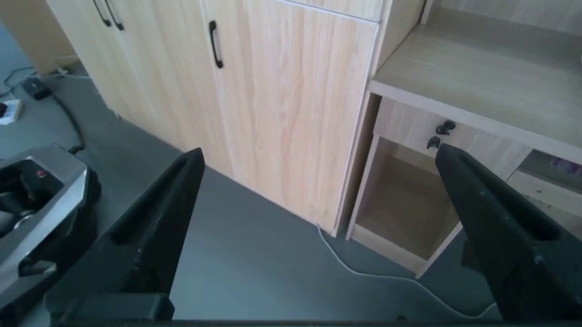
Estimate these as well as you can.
The surface at (239, 39) and the surface at (262, 228): which is further from the camera?

The surface at (262, 228).

what is distance between the surface at (80, 287) and the surface at (406, 183)
Measure in m.

1.058 m.

Need depth of the surface at (292, 272) from the camera. Measure in m.

0.935 m.

Now find how far the surface at (480, 240) is from the surface at (239, 39). Measure in m.

0.649 m.

